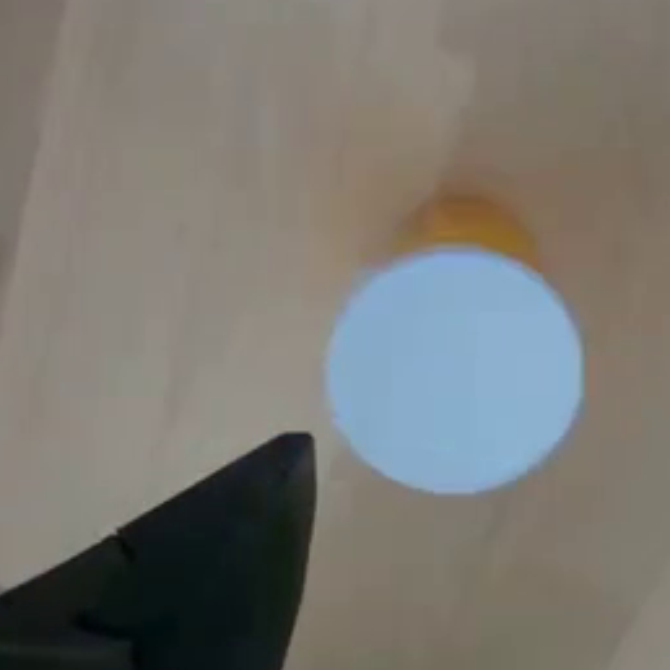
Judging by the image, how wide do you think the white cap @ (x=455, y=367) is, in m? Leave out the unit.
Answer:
0.043
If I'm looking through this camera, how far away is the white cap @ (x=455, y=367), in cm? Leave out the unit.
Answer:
14.4
